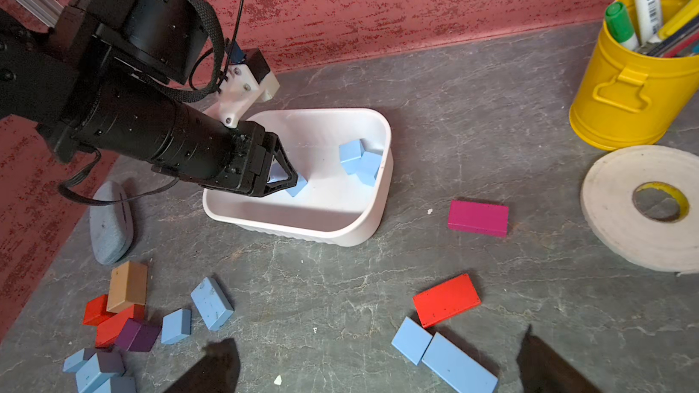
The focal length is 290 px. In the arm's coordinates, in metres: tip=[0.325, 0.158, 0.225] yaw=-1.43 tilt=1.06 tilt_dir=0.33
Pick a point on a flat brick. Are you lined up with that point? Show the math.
Flat brick: pixel (457, 371)
Spot straight below the gripper: (445, 378)
Offset right in the image ≈ 0.011 m
Offset up in the image ≈ 0.006 m
Image right, in the arm's axes = (cos(yaw), sin(yaw)) = (cos(-1.43), sin(-1.43)) = (0.140, -0.990)
Image up, in the arm's axes = (-sin(yaw), cos(yaw)) = (0.990, 0.140)
Move = offset right × image right + offset up × image up = 0.011 × (0.140, -0.990) + 0.006 × (0.990, 0.140) = (0.007, -0.010) m
Target = tip + move = (0.325, 0.158) + (0.007, -0.010) = (0.332, 0.148) m
Length of the move = √(0.007² + (-0.010)²) = 0.012 m
Lined up (within 0.02 m)? 0.012 < 0.02, so yes
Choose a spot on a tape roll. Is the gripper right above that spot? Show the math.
Tape roll: pixel (667, 208)
Spot straight below the gripper: (445, 378)
Offset right in the image ≈ 0.223 m
Offset up in the image ≈ 0.130 m
Image right, in the arm's axes = (cos(yaw), sin(yaw)) = (cos(-1.43), sin(-1.43)) = (0.140, -0.990)
Image up, in the arm's axes = (-sin(yaw), cos(yaw)) = (0.990, 0.140)
Move = offset right × image right + offset up × image up = 0.223 × (0.140, -0.990) + 0.130 × (0.990, 0.140) = (0.160, -0.203) m
Target = tip + move = (0.325, 0.158) + (0.160, -0.203) = (0.485, -0.045) m
Length of the move = √(0.160² + (-0.203)²) = 0.258 m
Lined up (within 0.02 m)? 0.258 ≥ 0.02, so no
